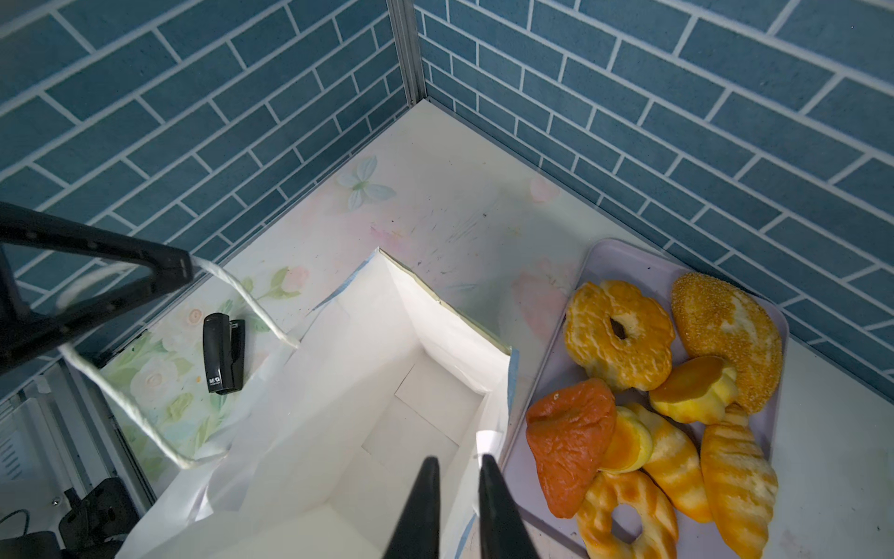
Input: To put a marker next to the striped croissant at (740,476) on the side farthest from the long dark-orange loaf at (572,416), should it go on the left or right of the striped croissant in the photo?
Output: right
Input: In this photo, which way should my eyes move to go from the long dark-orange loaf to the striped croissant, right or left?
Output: right
